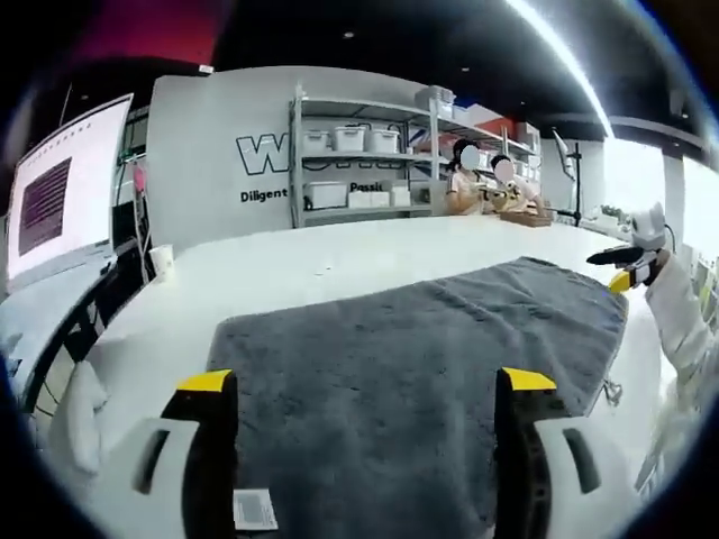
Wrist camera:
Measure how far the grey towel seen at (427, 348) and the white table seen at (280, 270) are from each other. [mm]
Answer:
~373 millimetres
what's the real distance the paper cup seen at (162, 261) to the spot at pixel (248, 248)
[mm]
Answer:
Roughly 309 millimetres in a straight line.
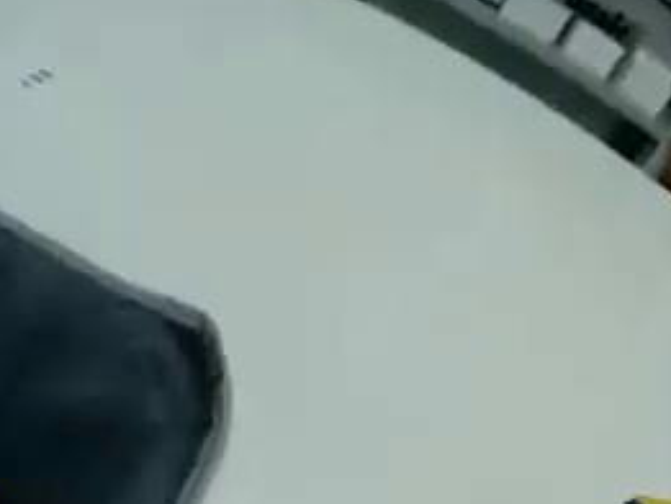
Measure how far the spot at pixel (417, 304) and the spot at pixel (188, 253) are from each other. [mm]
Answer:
~132 millimetres
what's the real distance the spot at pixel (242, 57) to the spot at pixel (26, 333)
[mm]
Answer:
Roughly 341 millimetres in a straight line.
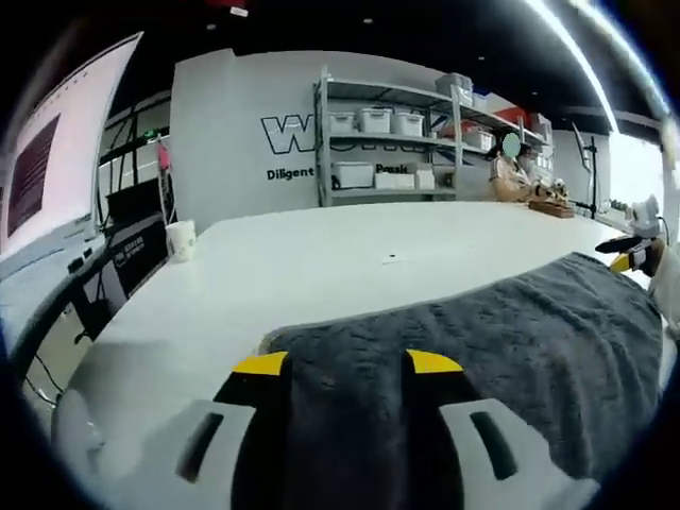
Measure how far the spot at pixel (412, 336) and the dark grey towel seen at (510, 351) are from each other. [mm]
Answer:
~97 millimetres
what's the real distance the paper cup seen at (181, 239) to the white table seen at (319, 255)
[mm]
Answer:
Roughly 304 millimetres in a straight line.
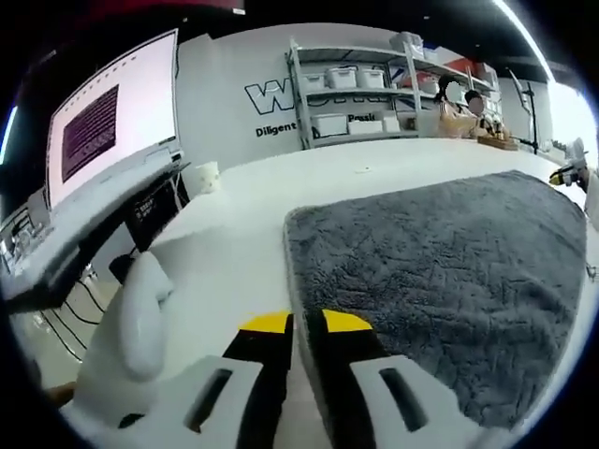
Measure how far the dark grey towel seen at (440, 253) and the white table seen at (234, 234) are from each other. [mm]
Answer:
~250 millimetres
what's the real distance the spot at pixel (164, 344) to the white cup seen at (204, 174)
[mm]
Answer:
Roughly 501 millimetres in a straight line.
